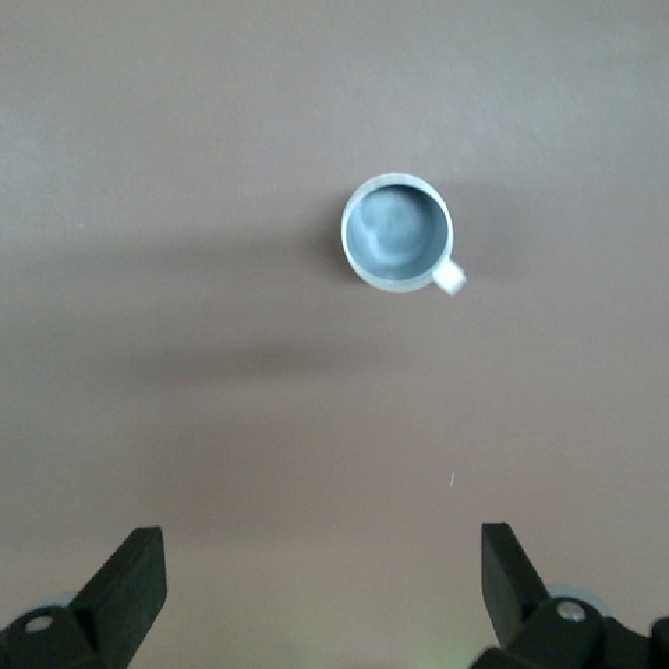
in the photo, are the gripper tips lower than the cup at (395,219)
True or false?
True

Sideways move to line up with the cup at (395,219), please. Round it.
Right by 4 centimetres

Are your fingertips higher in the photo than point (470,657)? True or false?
True

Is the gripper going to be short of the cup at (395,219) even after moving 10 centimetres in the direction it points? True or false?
True

